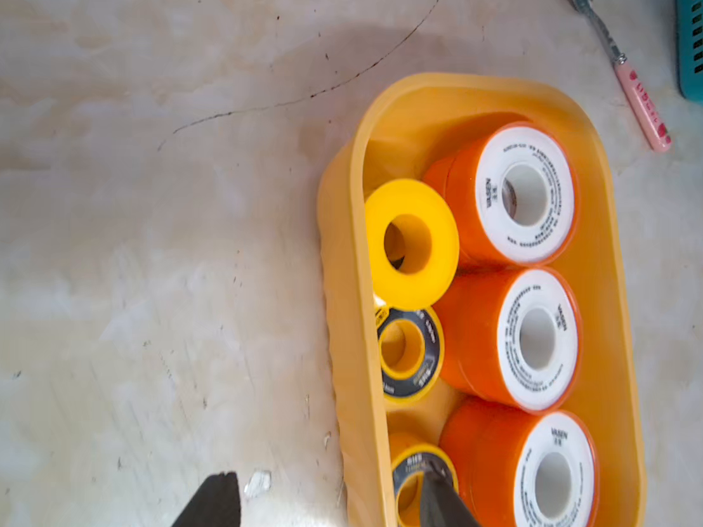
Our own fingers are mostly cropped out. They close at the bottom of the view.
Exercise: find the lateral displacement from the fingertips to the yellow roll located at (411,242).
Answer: right 1.8in
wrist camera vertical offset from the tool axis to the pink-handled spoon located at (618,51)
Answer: up 2.9in
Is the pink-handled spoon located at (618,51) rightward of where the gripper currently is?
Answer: yes
